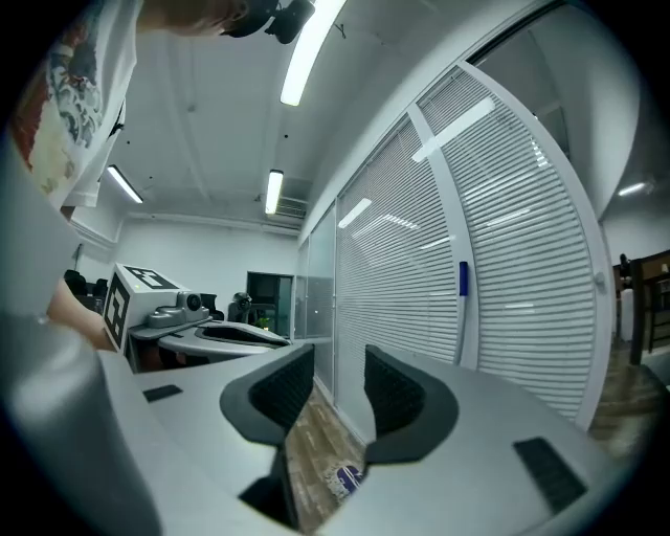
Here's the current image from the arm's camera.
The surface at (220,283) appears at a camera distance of 329.4 cm.
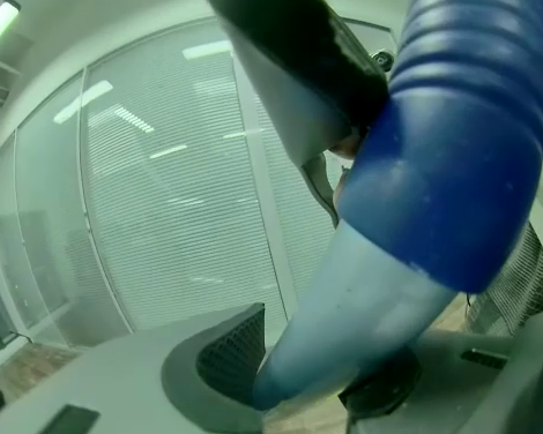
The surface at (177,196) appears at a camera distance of 99.4 cm.
